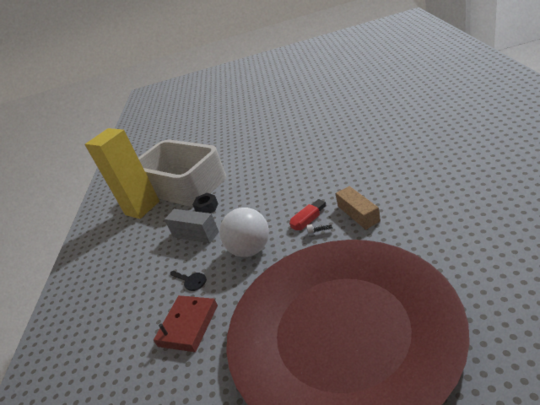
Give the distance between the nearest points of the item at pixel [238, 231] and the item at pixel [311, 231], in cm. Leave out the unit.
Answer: 5
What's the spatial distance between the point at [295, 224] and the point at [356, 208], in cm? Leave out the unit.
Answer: 8
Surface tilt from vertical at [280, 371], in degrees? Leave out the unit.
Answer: 71
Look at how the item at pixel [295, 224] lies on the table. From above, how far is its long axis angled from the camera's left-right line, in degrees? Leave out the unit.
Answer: 42
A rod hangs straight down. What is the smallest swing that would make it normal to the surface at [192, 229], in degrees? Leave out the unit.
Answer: 90
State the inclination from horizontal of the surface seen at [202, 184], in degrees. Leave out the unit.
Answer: 90
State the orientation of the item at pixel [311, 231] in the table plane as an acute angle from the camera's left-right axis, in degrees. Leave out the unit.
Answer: 0
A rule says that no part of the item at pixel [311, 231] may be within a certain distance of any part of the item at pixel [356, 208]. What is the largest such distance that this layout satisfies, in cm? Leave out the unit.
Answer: 3
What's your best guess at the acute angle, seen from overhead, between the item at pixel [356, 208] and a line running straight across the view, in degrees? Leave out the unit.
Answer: 64
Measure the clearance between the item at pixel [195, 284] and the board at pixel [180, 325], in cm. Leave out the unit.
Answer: 2
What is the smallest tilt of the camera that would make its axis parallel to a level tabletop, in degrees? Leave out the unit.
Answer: 35
